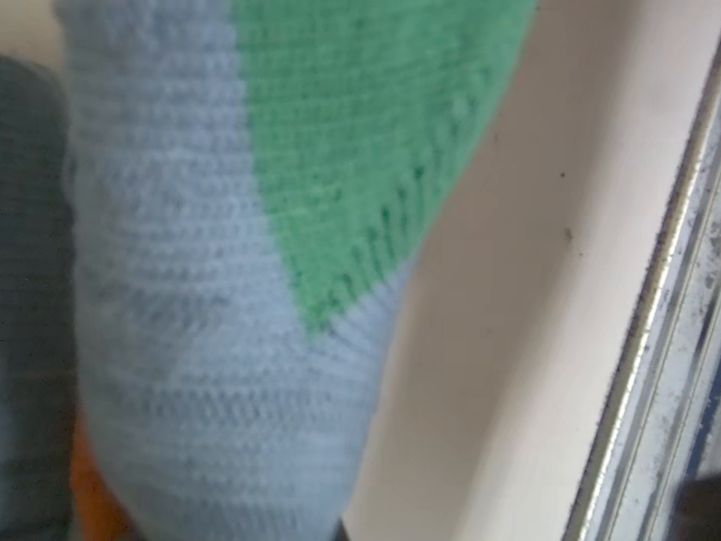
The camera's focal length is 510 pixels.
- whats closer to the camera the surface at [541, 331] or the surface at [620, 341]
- The surface at [541, 331] is closest.
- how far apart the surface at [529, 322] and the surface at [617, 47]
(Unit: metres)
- The distance is about 0.081 m.
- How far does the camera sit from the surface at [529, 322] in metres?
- Somewhere near 0.168 m.
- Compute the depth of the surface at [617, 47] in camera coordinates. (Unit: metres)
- 0.168 m or so.
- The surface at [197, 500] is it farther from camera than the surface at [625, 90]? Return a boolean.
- False
